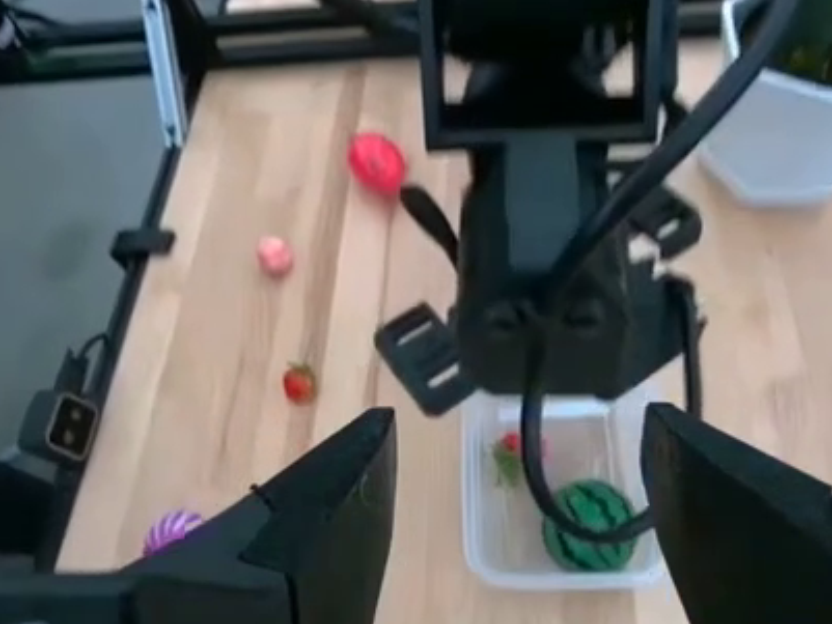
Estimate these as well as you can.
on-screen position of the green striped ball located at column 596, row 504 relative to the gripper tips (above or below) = below
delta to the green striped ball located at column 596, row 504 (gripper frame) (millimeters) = 80 to the right, 203 down, 261 forward
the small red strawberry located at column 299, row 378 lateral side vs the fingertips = left
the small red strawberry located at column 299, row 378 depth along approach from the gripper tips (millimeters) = 382
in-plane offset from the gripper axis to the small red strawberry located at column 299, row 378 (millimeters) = 131 to the left, 173 down
